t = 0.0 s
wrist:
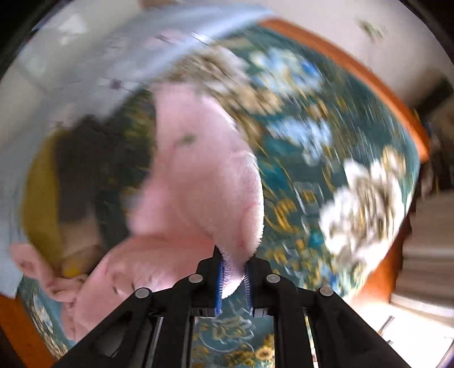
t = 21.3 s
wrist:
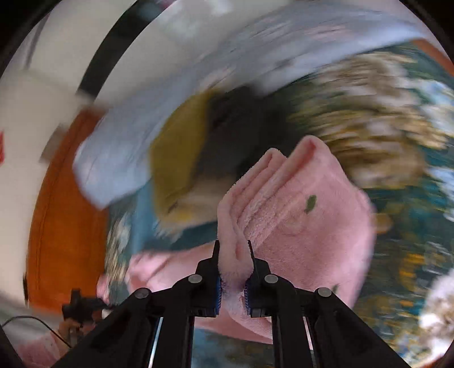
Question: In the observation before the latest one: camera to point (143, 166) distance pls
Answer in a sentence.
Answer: The z-distance from the camera to point (143, 166) is 0.329 meters.

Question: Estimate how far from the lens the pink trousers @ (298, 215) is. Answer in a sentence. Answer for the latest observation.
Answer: Measured from the camera, the pink trousers @ (298, 215) is 0.147 meters away.

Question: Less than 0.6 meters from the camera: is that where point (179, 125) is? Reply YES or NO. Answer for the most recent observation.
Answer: YES

